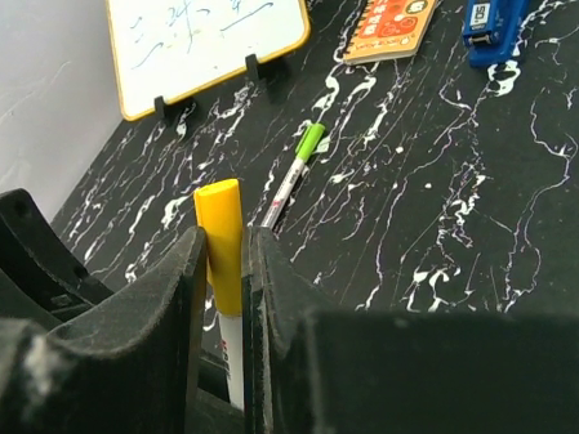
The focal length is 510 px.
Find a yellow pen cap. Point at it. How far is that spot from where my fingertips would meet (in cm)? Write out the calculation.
Where the fingertips would meet: at (225, 237), depth ≈ 14.9 cm
Yellow pen cap: at (217, 200), depth ≈ 14.2 cm
Forward = object depth − fingertip depth = 14.2 − 14.9 = -0.7 cm
Right of the fingertips ≈ -0.2 cm
Down from the fingertips ≈ -1.1 cm
Distance = √(forward² + right² + down²) = √((-0.7)² + (-0.2)² + (-1.1)²) = 1.3 cm
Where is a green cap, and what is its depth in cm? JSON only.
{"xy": [314, 133], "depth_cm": 47.3}
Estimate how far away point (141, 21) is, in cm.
69.4
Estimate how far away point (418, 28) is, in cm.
47.4
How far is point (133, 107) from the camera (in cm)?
69.1
